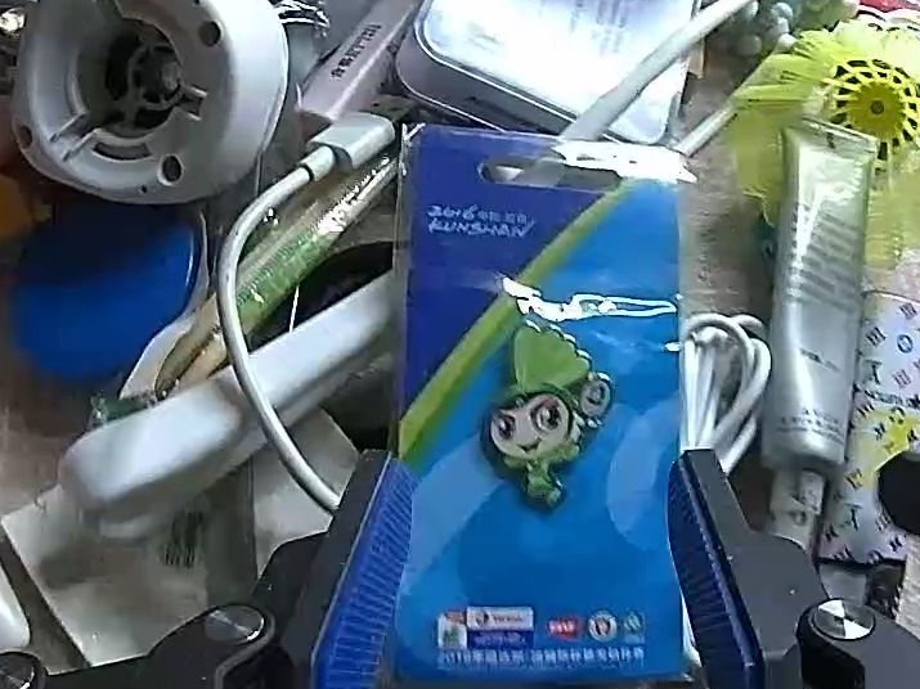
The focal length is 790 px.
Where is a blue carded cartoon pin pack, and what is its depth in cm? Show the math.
Position in the image: (538, 375)
Opposite edges: (399, 403), (678, 408)
Size in pixels = √((678 - 399)² + (408 - 403)²) = 279 px
Actual size ≈ 5.4 cm
Depth = focal length × actual size / size in pixels = 790 × 5.4 / 279 = 15.3 cm
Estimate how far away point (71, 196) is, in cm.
16.3
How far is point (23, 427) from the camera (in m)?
0.15
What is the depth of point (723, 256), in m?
0.21
